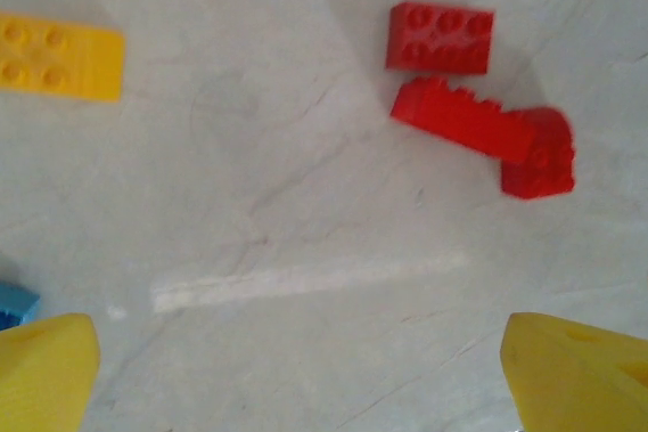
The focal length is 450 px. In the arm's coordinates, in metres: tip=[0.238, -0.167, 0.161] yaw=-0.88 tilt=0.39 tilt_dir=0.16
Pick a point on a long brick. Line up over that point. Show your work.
Long brick: at (462, 117)
Spot straight below the gripper: (241, 203)
Error right in the picture ≈ 0.103 m
Error up in the picture ≈ 0.043 m
Picture right, in the arm's axes = (cos(yaw), sin(yaw)) = (cos(-0.88), sin(-0.88)) = (0.637, -0.771)
Picture up, in the arm's axes = (-sin(yaw), cos(yaw)) = (0.771, 0.637)
Move = error right * picture right + error up * picture up = 0.103 * (0.637, -0.771) + 0.043 * (0.771, 0.637) = (0.099, -0.052) m
Goal = tip + move = (0.238, -0.167) + (0.099, -0.052) = (0.337, -0.219) m
Length of the move = sqrt(0.099^2 + (-0.052)^2) = 0.112 m
Lined up to begin with (within 0.02 m)? 0.112 >= 0.02, so no
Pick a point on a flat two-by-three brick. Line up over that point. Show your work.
Flat two-by-three brick: at (441, 38)
Spot straight below the gripper: (241, 203)
Error right in the picture ≈ 0.097 m
Error up in the picture ≈ 0.082 m
Picture right, in the arm's axes = (cos(yaw), sin(yaw)) = (cos(-0.88), sin(-0.88)) = (0.637, -0.771)
Picture up, in the arm's axes = (-sin(yaw), cos(yaw)) = (0.771, 0.637)
Move = error right * picture right + error up * picture up = 0.097 * (0.637, -0.771) + 0.082 * (0.771, 0.637) = (0.125, -0.023) m
Goal = tip + move = (0.238, -0.167) + (0.125, -0.023) = (0.363, -0.190) m
Length of the move = sqrt(0.125^2 + (-0.023)^2) = 0.127 m
Lined up to begin with (within 0.02 m)? 0.127 >= 0.02, so no
